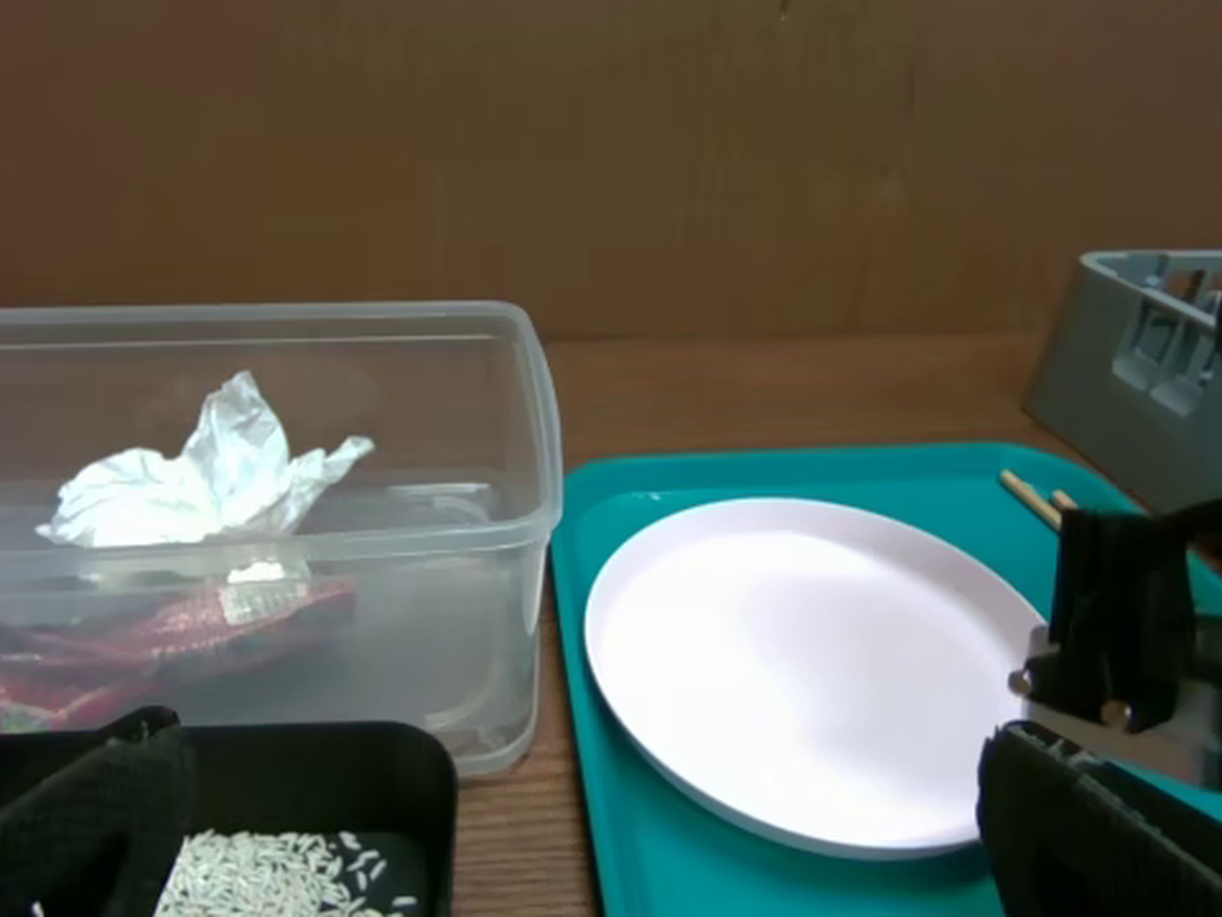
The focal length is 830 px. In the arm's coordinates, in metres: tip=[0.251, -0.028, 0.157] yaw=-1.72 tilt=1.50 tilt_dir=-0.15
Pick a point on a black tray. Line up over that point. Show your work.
Black tray: pixel (360, 778)
Where the gripper would land: below the image
Offset right in the image ≈ -0.064 m
Offset up in the image ≈ 0.105 m
Image right, in the arm's axes = (cos(yaw), sin(yaw)) = (cos(-1.72), sin(-1.72)) = (-0.149, -0.989)
Image up, in the arm's axes = (-sin(yaw), cos(yaw)) = (0.989, -0.149)
Move = offset right × image right + offset up × image up = -0.064 × (-0.149, -0.989) + 0.105 × (0.989, -0.149) = (0.113, 0.048) m
New position = tip + move = (0.251, -0.028) + (0.113, 0.048) = (0.364, 0.020) m
Distance to move = √(0.113² + 0.048²) = 0.123 m
Lined up before moving (within 0.02 m)? 0.123 ≥ 0.02, so no
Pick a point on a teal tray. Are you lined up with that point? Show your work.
Teal tray: pixel (686, 864)
Where the gripper would land: below the image
Offset right in the image ≈ 0.039 m
Offset up in the image ≈ 0.098 m
Image right, in the arm's axes = (cos(yaw), sin(yaw)) = (cos(-1.72), sin(-1.72)) = (-0.149, -0.989)
Image up, in the arm's axes = (-sin(yaw), cos(yaw)) = (0.989, -0.149)
Move = offset right × image right + offset up × image up = 0.039 × (-0.149, -0.989) + 0.098 × (0.989, -0.149) = (0.091, -0.053) m
New position = tip + move = (0.251, -0.028) + (0.091, -0.053) = (0.342, -0.081) m
Distance to move = √(0.091² + (-0.053)²) = 0.105 m
Lined up (within 0.02 m)? 0.105 ≥ 0.02, so no
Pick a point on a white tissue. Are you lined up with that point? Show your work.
White tissue: pixel (143, 497)
Where the gripper would land: below the image
Offset right in the image ≈ -0.180 m
Offset up in the image ≈ 0.219 m
Image right, in the arm's axes = (cos(yaw), sin(yaw)) = (cos(-1.72), sin(-1.72)) = (-0.149, -0.989)
Image up, in the arm's axes = (-sin(yaw), cos(yaw)) = (0.989, -0.149)
Move = offset right × image right + offset up × image up = -0.180 × (-0.149, -0.989) + 0.219 × (0.989, -0.149) = (0.243, 0.145) m
New position = tip + move = (0.251, -0.028) + (0.243, 0.145) = (0.494, 0.117) m
Distance to move = √(0.243² + 0.145²) = 0.283 m
Lined up (within 0.02 m)? 0.283 ≥ 0.02, so no
